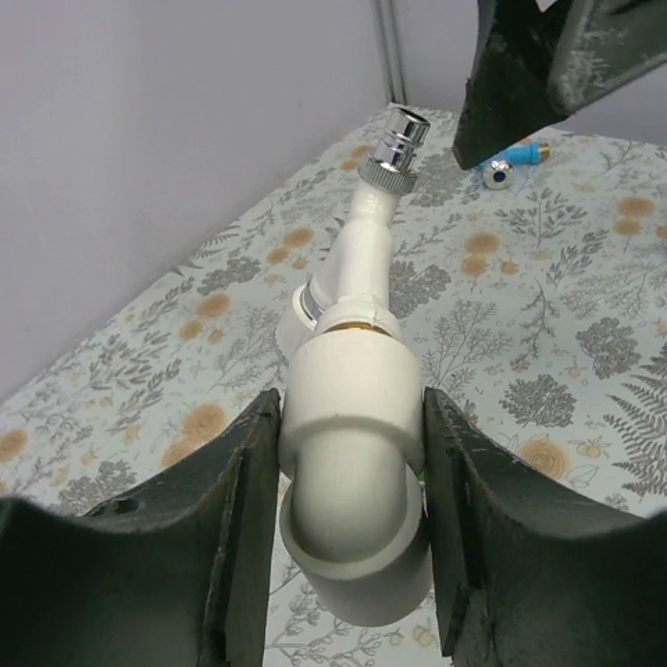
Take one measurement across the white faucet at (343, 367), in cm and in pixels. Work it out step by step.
Real span ≈ 3.4 cm
Edge pixels: (289, 367), (419, 367)
Span in pixels = 419 - 289 = 130 px
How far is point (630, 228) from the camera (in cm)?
60.3
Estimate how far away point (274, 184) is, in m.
0.821
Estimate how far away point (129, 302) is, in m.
0.695
